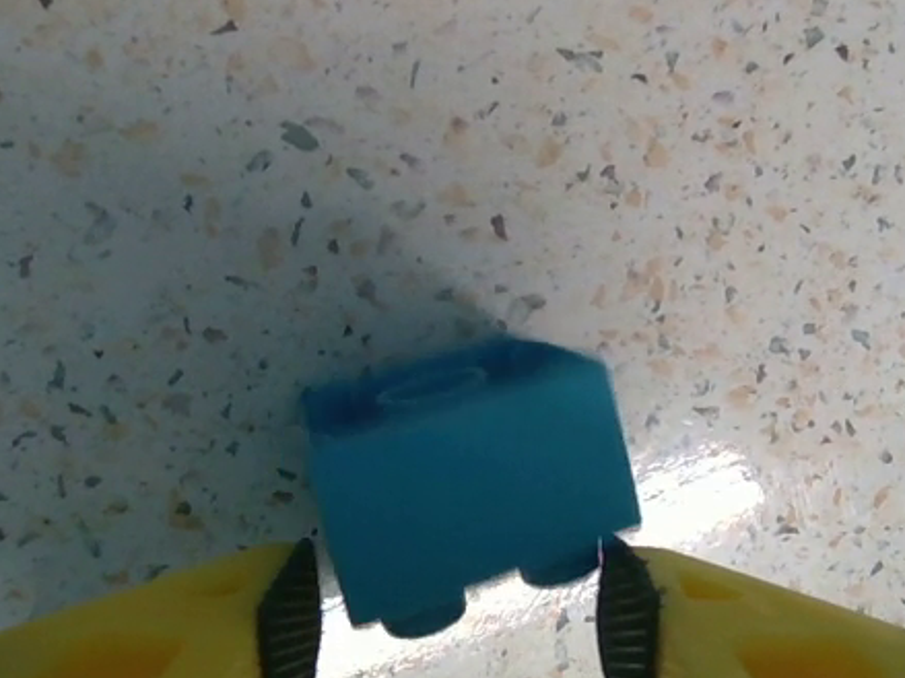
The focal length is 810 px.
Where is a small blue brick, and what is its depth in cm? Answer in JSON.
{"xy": [471, 466], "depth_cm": 8.3}
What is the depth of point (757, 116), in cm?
11.8
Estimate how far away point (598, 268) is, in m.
0.115
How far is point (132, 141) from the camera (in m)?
0.099
